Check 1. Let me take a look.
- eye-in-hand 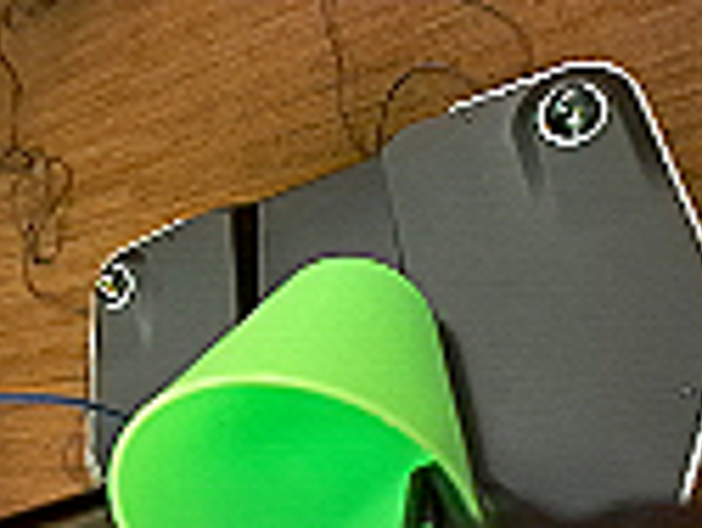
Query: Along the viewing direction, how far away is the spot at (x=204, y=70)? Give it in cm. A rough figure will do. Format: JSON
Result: {"answer_cm": 97}
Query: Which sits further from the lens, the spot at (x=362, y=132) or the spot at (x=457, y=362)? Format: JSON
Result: {"answer": "spot at (x=362, y=132)"}
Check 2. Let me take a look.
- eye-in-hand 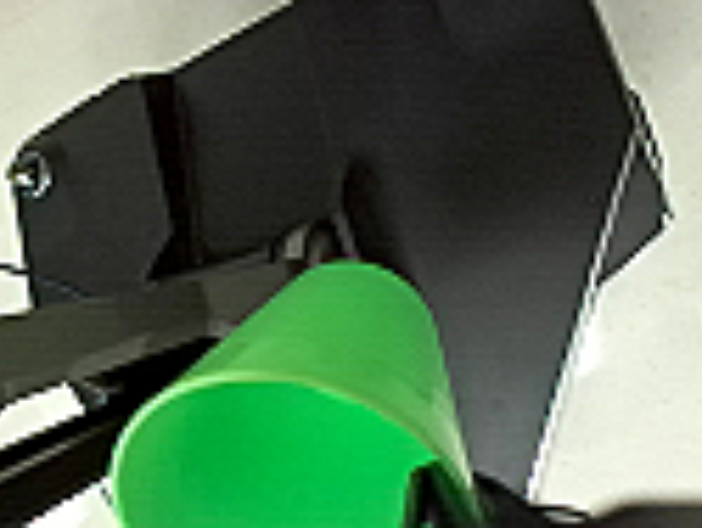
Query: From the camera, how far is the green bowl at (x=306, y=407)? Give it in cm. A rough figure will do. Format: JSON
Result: {"answer_cm": 17}
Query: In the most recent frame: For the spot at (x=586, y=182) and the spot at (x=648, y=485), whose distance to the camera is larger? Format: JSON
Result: {"answer": "spot at (x=648, y=485)"}
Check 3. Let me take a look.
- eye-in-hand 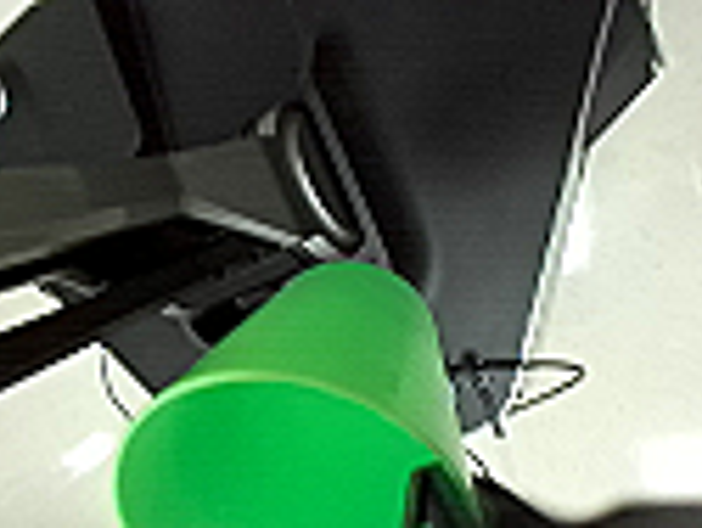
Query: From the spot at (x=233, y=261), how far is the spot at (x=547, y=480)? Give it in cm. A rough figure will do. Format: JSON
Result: {"answer_cm": 65}
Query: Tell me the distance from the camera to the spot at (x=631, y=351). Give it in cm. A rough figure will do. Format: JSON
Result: {"answer_cm": 66}
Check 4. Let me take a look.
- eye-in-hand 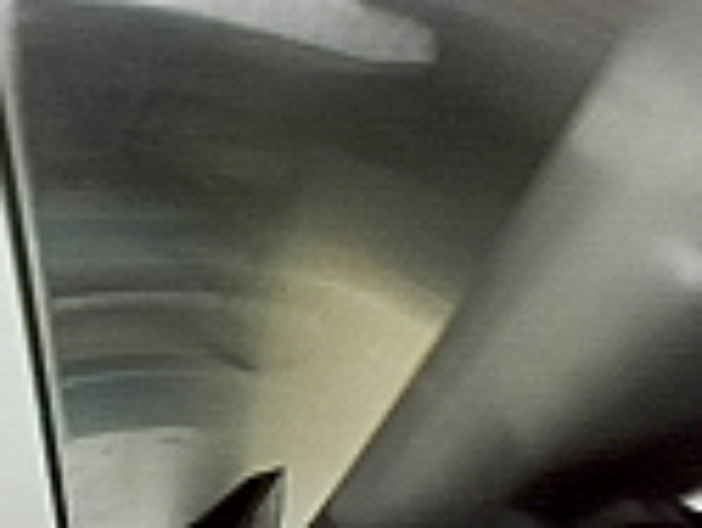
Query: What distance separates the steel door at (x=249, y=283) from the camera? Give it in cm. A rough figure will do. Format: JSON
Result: {"answer_cm": 21}
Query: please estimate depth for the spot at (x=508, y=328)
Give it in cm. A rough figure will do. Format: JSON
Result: {"answer_cm": 17}
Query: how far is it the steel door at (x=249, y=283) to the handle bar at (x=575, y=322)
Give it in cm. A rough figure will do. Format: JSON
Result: {"answer_cm": 12}
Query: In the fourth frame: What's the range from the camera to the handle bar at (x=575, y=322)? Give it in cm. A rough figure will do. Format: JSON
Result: {"answer_cm": 14}
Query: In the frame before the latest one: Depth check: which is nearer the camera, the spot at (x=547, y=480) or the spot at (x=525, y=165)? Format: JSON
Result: {"answer": "spot at (x=525, y=165)"}
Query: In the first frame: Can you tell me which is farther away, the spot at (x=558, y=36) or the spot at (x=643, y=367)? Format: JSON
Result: {"answer": "spot at (x=558, y=36)"}
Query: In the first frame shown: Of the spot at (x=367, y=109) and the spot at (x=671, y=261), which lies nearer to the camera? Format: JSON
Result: {"answer": "spot at (x=671, y=261)"}
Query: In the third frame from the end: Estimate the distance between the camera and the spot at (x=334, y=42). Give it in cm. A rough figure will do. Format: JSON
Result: {"answer_cm": 45}
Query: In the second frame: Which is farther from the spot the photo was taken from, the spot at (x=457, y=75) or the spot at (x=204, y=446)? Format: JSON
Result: {"answer": "spot at (x=457, y=75)"}
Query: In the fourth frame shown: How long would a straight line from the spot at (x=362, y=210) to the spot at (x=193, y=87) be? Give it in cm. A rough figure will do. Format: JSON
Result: {"answer_cm": 7}
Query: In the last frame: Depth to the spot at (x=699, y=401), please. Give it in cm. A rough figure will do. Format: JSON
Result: {"answer_cm": 13}
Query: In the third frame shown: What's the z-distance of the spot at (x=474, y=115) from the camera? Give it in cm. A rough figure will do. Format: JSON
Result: {"answer_cm": 36}
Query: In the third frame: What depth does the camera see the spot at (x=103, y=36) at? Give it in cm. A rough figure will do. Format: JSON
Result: {"answer_cm": 50}
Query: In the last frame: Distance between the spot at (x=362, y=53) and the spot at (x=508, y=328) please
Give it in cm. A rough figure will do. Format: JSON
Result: {"answer_cm": 10}
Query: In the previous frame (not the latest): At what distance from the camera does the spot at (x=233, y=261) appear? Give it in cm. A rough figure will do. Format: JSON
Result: {"answer_cm": 34}
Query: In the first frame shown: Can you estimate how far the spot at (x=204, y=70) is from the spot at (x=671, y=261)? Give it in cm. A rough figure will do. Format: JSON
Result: {"answer_cm": 87}
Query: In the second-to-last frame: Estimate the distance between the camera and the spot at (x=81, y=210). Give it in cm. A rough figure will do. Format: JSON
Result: {"answer_cm": 21}
